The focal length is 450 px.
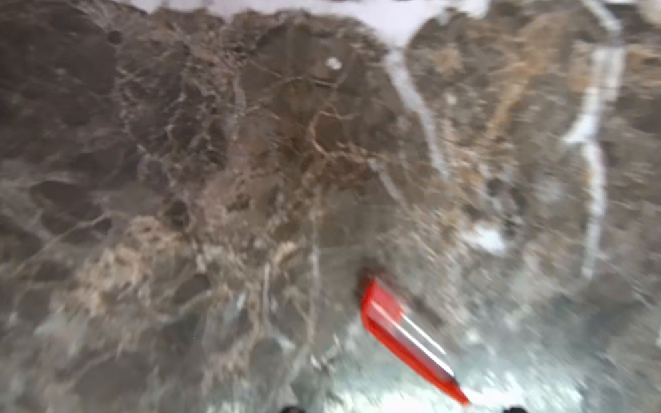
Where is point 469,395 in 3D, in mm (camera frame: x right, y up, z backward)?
(47, -59, -149)

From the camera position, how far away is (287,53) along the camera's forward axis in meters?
0.12

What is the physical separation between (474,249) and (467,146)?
31 mm

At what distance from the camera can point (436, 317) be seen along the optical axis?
141 mm

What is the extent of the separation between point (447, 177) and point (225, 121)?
0.06 metres

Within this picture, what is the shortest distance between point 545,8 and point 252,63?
0.09 metres

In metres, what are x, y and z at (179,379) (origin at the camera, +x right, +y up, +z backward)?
(-0.042, -0.046, -0.142)

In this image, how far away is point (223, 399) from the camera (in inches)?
5.69

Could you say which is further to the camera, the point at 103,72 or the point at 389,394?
the point at 389,394

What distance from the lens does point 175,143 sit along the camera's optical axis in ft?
0.41

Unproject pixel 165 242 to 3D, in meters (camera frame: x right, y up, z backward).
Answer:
(-0.044, -0.009, -0.132)

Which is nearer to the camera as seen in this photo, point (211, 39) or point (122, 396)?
point (211, 39)

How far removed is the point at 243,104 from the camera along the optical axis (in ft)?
0.41

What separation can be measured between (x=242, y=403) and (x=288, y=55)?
9.8cm

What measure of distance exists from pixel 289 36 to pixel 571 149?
90mm

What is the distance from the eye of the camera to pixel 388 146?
12.8cm

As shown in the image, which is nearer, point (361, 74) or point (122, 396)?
point (361, 74)

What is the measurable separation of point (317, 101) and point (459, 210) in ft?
0.17

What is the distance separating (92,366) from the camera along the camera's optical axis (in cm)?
14.0

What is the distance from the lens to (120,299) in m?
0.14

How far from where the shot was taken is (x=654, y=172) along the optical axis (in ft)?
0.43
